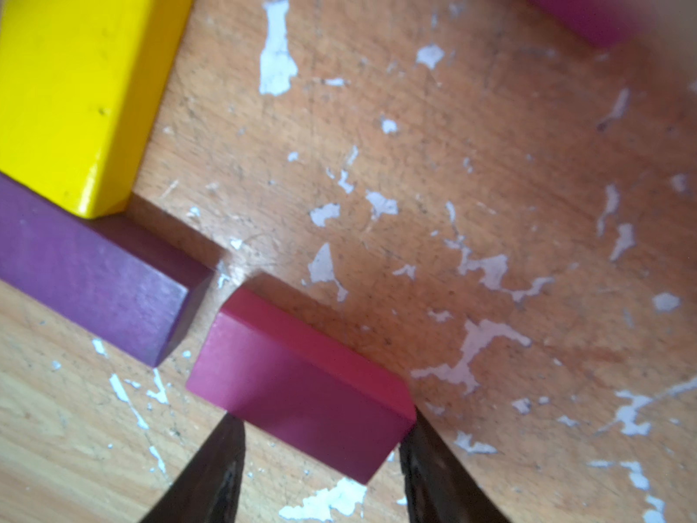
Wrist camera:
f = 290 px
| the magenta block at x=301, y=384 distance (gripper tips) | 2.3 centimetres. |
